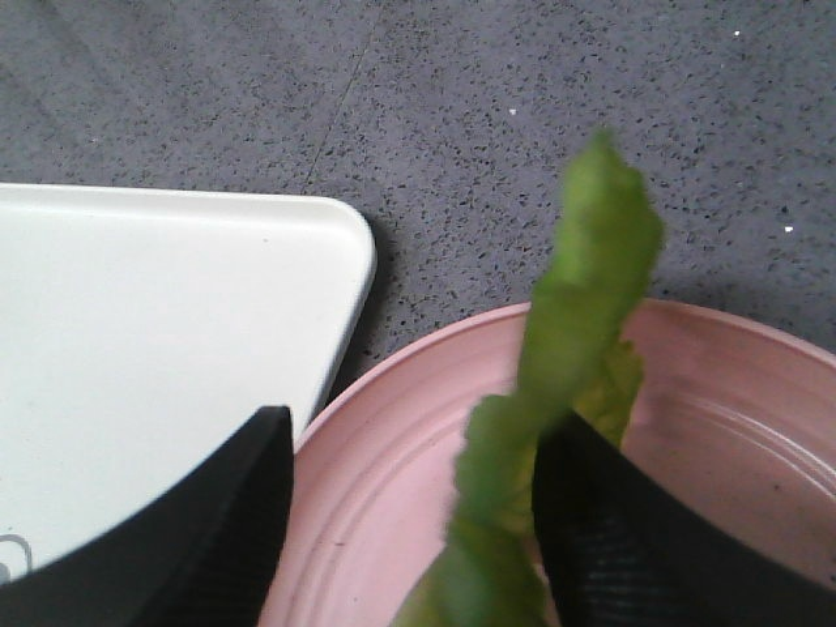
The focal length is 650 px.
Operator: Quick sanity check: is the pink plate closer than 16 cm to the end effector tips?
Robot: yes
